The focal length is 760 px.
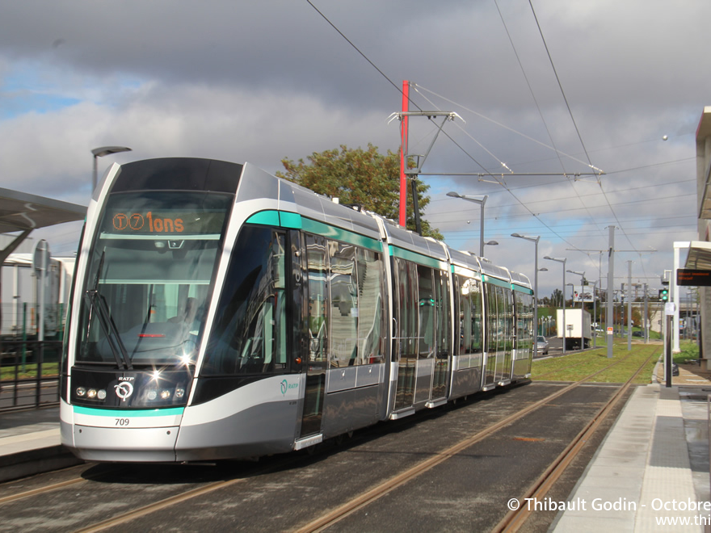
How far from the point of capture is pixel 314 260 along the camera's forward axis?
9533 millimetres

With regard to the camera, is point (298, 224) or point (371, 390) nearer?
point (298, 224)

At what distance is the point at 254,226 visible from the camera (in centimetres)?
851

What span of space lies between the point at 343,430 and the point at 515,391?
1296 centimetres

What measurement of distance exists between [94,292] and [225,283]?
1419mm

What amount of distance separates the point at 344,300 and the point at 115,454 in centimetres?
376

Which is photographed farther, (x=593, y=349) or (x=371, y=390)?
(x=593, y=349)

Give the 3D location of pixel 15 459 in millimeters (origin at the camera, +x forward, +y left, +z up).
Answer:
(8391, 3733, -2117)

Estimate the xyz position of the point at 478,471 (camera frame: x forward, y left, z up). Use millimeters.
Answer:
(9142, -1479, -2458)

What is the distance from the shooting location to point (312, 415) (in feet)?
30.3

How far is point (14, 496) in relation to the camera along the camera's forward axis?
7.44 metres

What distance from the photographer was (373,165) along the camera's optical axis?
33.2m

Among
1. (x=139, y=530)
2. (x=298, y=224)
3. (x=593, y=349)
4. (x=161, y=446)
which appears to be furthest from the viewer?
(x=593, y=349)

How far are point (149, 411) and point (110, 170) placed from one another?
9.86ft

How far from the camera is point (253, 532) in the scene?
6.16 metres

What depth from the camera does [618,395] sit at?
69.3 feet

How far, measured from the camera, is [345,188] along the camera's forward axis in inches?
1313

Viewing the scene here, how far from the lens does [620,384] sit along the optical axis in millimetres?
25494

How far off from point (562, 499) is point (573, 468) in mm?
1910

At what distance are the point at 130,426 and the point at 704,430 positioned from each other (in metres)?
10.1

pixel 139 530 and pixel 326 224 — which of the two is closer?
pixel 139 530

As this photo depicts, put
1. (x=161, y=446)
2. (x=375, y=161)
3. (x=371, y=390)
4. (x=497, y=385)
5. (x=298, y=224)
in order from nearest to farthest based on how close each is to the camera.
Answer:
(x=161, y=446)
(x=298, y=224)
(x=371, y=390)
(x=497, y=385)
(x=375, y=161)

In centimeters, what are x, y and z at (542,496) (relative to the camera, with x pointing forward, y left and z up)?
(789, -194, -238)
